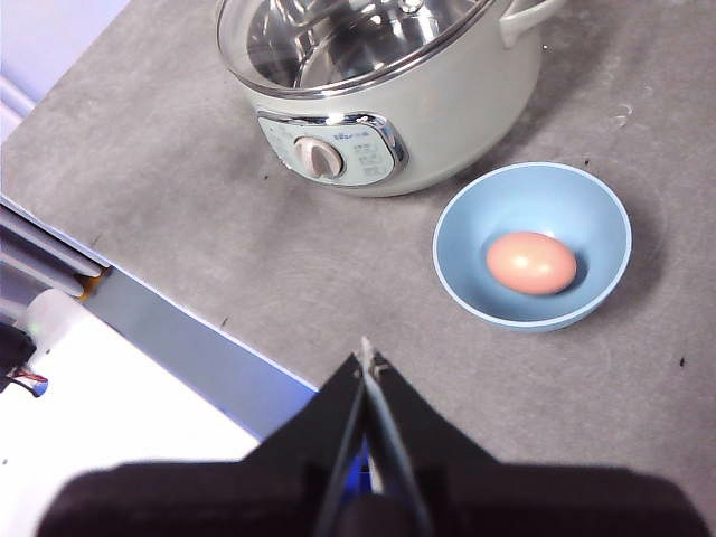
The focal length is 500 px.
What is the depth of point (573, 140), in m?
0.410
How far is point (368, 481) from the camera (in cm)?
12.2
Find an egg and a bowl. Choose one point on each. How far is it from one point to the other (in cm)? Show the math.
Egg: at (528, 262), depth ≈ 33.3 cm
Bowl: at (561, 201), depth ≈ 35.3 cm
Gap across the image ≈ 5.1 cm
Depth gap = 35.3 − 33.3 = 2.0 cm
Straight-line distance = √(gap across the image² + depth gap²) = √(5.1² + 2.0²) = 5.5 cm
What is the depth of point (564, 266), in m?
0.326
